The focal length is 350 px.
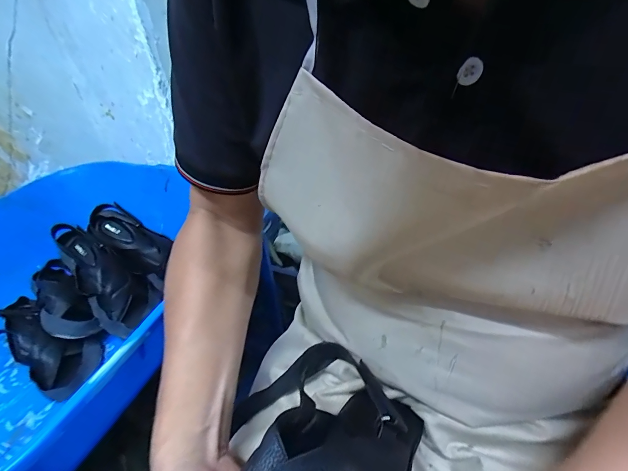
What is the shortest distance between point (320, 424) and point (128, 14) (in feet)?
2.436

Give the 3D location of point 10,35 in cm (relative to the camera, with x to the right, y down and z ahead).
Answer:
(-58.4, -38.5, 67.5)

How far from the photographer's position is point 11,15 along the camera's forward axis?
2.200ft

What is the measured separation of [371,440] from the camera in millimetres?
243

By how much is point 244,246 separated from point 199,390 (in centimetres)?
13.8

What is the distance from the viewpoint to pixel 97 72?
72.8 cm

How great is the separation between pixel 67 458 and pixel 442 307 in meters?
0.443

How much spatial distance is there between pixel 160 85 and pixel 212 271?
56.3 cm

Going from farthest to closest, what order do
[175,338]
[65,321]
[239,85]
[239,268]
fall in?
[65,321], [239,268], [175,338], [239,85]

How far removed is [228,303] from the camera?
0.322 m

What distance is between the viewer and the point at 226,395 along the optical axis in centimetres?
28.9

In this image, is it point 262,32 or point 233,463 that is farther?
point 233,463

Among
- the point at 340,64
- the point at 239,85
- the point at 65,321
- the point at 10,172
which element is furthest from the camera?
the point at 10,172

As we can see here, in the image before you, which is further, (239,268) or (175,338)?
(239,268)

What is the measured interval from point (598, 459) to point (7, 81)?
0.978m

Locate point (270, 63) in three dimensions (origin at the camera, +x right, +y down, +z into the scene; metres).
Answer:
(-0.028, -0.109, 0.222)

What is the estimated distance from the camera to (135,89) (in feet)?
2.399

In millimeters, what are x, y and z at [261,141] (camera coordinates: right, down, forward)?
(-37, -66, 248)

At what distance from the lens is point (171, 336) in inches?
11.70

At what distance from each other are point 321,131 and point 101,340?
1.858 feet

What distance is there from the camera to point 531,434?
26.9 cm

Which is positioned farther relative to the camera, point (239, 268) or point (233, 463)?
point (239, 268)

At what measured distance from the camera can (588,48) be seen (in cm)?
15.0
